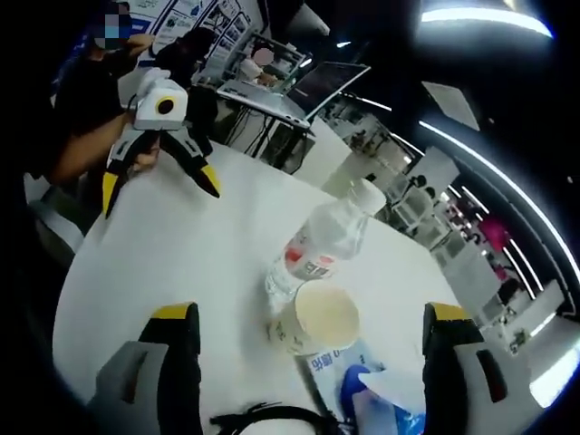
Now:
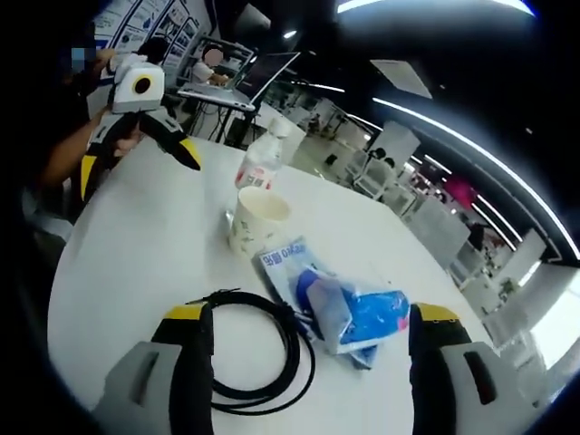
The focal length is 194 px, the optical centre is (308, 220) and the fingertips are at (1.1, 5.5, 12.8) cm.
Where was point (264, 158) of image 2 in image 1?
[335, 243]
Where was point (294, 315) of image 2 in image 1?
[337, 426]
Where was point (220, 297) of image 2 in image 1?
[258, 413]
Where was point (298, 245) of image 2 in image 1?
[353, 343]
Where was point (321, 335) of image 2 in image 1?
out of view
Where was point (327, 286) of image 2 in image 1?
[379, 400]
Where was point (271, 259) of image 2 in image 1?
[320, 362]
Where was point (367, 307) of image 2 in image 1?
[413, 424]
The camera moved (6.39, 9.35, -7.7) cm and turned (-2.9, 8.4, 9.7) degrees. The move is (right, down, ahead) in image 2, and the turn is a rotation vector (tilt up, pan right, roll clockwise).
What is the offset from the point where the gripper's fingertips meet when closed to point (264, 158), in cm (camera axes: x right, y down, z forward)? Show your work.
In image 1: (335, 243)
Lens distortion: small
Without the rotation = (335, 243) rotated by (2.9, -8.4, -9.7) degrees = (309, 231)
Parallax in y = 231 − 158 = 73 px
Pixels from centre = 231 − 220 = 11 px
Depth = (focal length × move down − pixels from centre × move ahead) / parallax = (194 × 9.35 − 11 × (-7.7)) / 73 = (1813.9 − (-84.7)) / 73 = 1898.6 / 73 = 26.0 cm
Right of the camera ≈ -6.3 cm
Down from the camera ≈ -8.9 cm
Offset = (right, down, depth) − fingertips = (-6.3, -8.9, 26.0) − (1.1, 5.5, 12.8) = (-7.4, -14.4, 13.2) cm
If I closed now, would that point be between the fingertips? no
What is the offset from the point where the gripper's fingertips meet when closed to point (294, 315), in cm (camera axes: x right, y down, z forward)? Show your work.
In image 1: (337, 426)
Lens distortion: too large to triangulate
Depth ≈ 20.6 cm
Right of the camera ≈ -1.7 cm
Down from the camera ≈ 11.1 cm
Offset = (right, down, depth) − fingertips = (-1.7, 11.1, 20.6) − (1.1, 5.5, 12.8) = (-2.8, 5.6, 7.8) cm
If I closed now, would that point be between the fingertips? no
